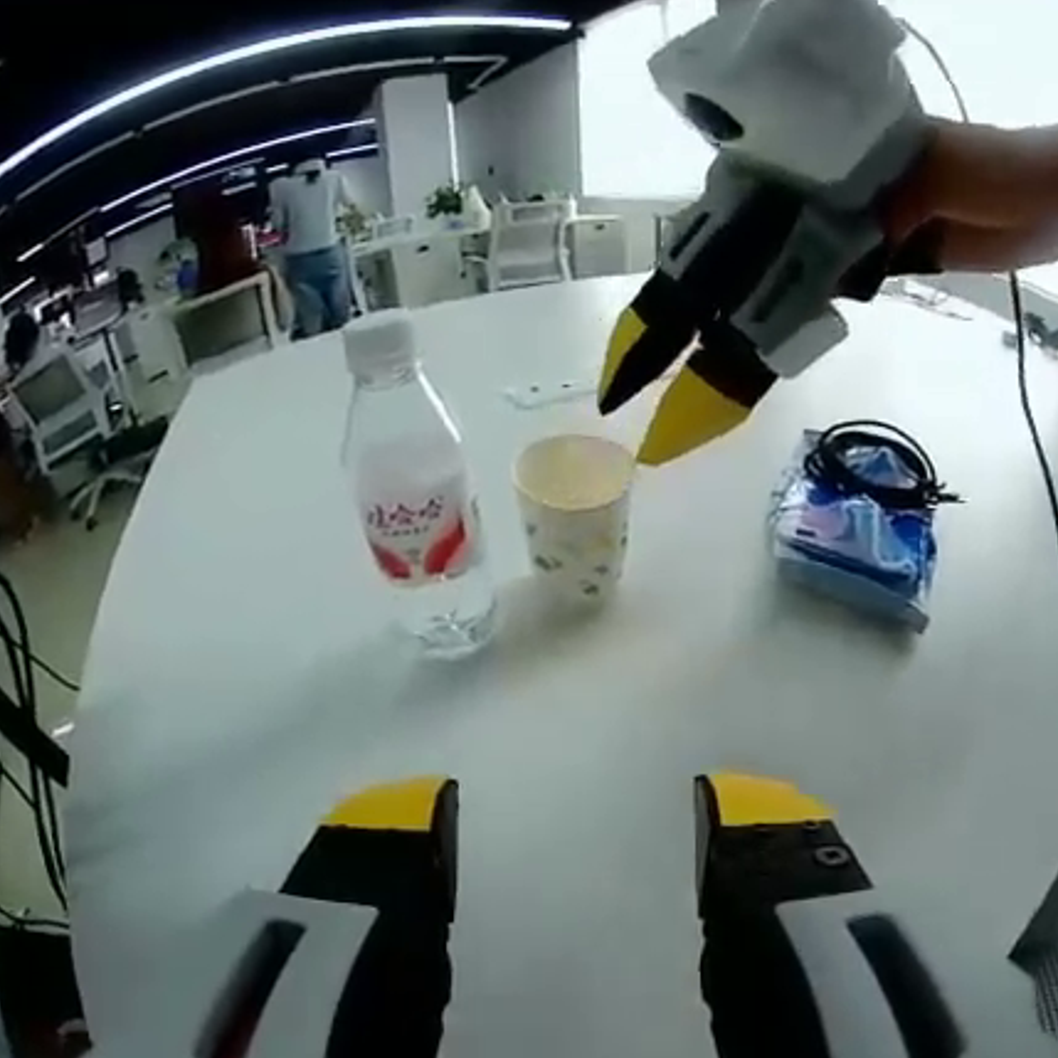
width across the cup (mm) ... 52
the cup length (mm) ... 92
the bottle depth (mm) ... 193
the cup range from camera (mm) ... 292
